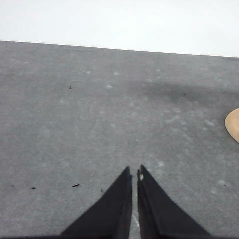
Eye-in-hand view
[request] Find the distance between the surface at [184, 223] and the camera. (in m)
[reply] 0.074 meters
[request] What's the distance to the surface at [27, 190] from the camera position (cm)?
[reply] 24.9 centimeters
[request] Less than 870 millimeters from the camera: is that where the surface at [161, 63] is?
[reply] Yes
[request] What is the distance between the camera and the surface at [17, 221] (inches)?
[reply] 8.6 inches
